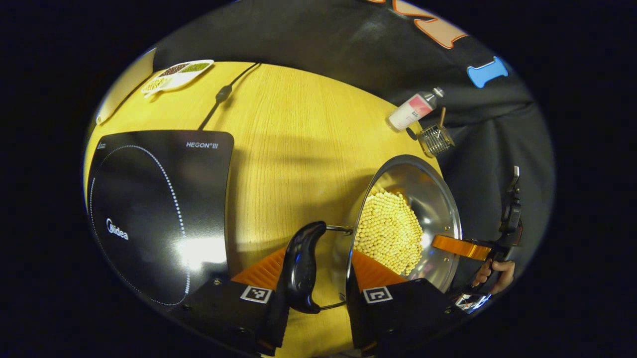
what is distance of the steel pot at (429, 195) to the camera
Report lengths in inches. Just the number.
8.9
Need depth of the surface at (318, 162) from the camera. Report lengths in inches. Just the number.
8.9
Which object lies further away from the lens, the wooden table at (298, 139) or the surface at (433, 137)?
surface at (433, 137)
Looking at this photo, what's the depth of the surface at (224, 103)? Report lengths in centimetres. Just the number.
18.9
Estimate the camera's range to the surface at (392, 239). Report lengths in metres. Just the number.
0.202
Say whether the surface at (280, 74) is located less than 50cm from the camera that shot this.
yes
